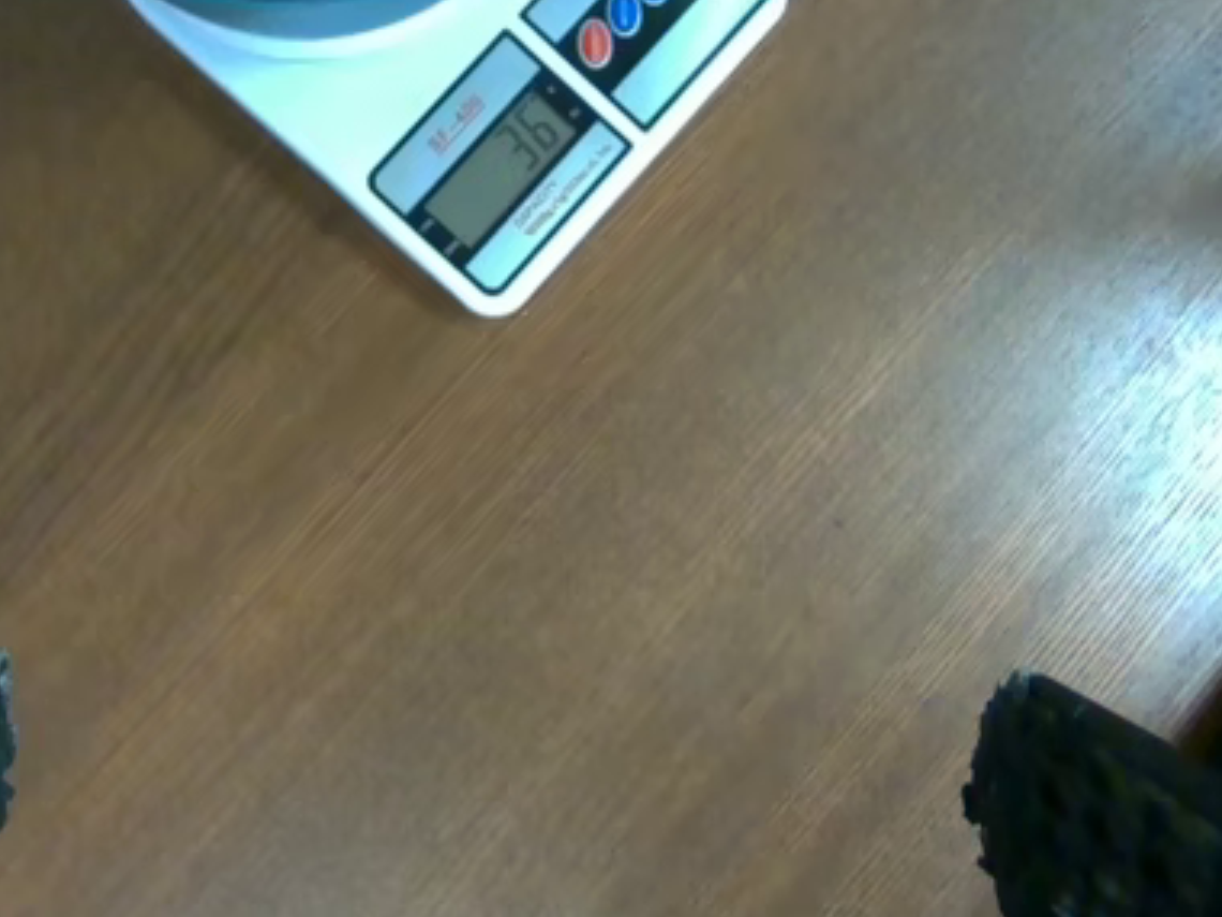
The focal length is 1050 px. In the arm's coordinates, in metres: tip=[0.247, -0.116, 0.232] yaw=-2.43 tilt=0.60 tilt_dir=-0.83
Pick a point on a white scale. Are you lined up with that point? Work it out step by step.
White scale: pixel (483, 120)
Where the gripper would land if lowered straight down: (516, 566)
Offset right in the picture ≈ -0.012 m
Offset up in the picture ≈ 0.140 m
Picture right, in the arm's axes = (cos(yaw), sin(yaw)) = (cos(-2.43), sin(-2.43)) = (-0.757, -0.653)
Picture up, in the arm's axes = (-sin(yaw), cos(yaw)) = (0.653, -0.757)
Move = offset right × picture right + offset up × picture up = -0.012 × (-0.757, -0.653) + 0.140 × (0.653, -0.757) = (0.101, -0.098) m
Goal = tip + move = (0.247, -0.116) + (0.101, -0.098) = (0.348, -0.214) m
Length of the move = √(0.101² + (-0.098)²) = 0.141 m
Lined up (within 0.02 m)? 0.141 ≥ 0.02, so no
